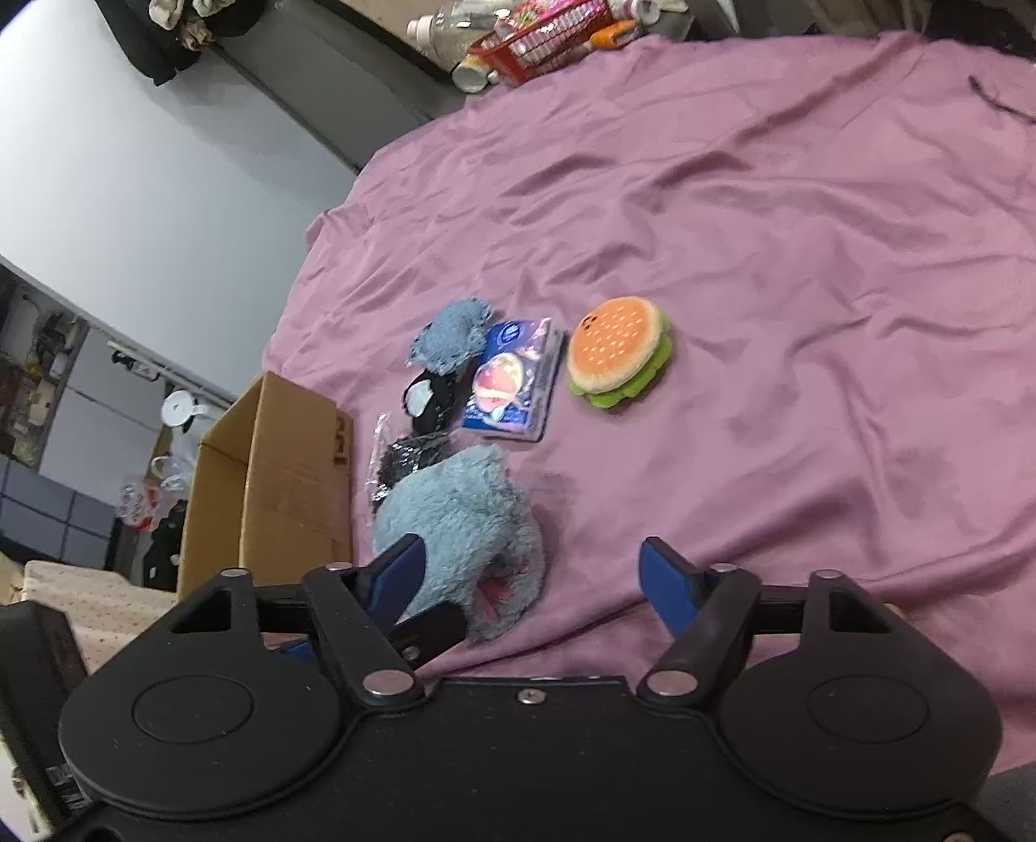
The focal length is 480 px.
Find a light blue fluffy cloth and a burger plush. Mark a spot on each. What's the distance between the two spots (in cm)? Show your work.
Light blue fluffy cloth: pixel (476, 524), depth ≈ 21.0 cm
Burger plush: pixel (620, 343), depth ≈ 23.6 cm
Difference across the image ≈ 10.9 cm
Depth difference = 23.6 - 21.0 = 2.6 cm
Distance = √(difference across the image² + depth difference²) = √(10.9² + 2.6²) = 11.2 cm
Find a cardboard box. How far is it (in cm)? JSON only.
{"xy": [267, 507], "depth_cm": 29.3}
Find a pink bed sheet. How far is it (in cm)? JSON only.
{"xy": [825, 212], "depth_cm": 22.9}
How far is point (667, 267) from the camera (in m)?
0.273
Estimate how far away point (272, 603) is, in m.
0.081
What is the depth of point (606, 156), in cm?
34.1
